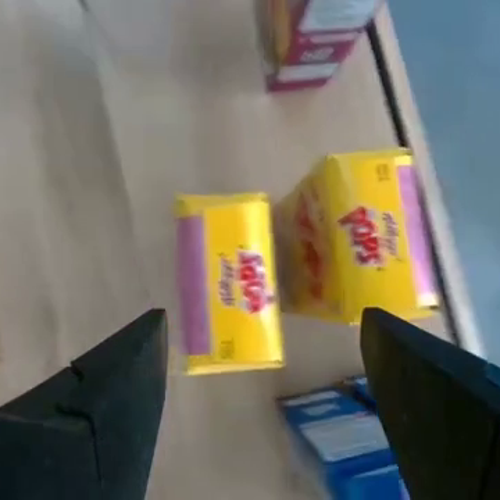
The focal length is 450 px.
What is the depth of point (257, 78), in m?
0.311
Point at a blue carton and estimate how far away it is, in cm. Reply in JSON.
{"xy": [342, 449], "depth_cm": 19.3}
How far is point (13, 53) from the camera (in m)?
0.346
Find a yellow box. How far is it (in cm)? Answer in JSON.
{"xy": [225, 236], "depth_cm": 17.3}
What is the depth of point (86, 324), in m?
0.333
